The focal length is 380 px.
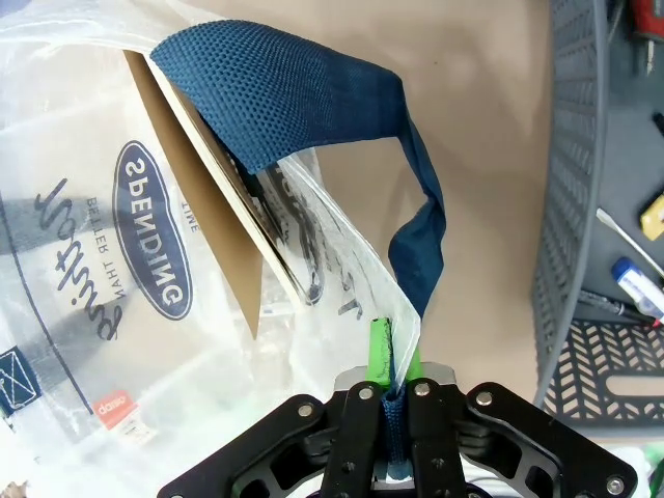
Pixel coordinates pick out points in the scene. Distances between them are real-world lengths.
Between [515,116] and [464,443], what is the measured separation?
233mm

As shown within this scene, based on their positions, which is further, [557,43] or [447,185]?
[447,185]

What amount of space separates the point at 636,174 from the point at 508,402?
9.48 inches

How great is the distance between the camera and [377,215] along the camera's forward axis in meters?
0.31

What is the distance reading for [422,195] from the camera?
0.29 meters

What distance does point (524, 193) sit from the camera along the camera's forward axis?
254mm

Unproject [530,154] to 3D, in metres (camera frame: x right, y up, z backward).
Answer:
(0.149, 0.078, -0.242)

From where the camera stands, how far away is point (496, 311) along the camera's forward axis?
0.29 metres

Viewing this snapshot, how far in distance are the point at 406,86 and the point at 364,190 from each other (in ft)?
0.30

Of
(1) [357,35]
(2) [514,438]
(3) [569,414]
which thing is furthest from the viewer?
(1) [357,35]

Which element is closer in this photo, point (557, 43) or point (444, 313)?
point (557, 43)

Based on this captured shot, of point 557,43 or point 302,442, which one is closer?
point 302,442

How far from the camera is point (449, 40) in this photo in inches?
9.25

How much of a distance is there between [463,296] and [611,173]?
0.16 meters

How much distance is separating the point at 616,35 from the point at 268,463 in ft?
1.07

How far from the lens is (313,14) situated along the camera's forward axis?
266 millimetres

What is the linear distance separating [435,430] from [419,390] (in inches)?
0.71

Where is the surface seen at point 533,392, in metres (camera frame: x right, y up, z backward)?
(0.195, -0.124, -0.305)

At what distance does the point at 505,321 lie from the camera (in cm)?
29.3

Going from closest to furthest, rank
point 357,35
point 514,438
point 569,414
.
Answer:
point 514,438 < point 569,414 < point 357,35

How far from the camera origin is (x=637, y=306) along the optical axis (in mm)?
239

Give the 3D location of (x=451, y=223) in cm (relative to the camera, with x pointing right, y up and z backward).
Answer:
(9.8, 2.9, -28.5)

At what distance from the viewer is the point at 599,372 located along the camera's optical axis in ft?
0.69
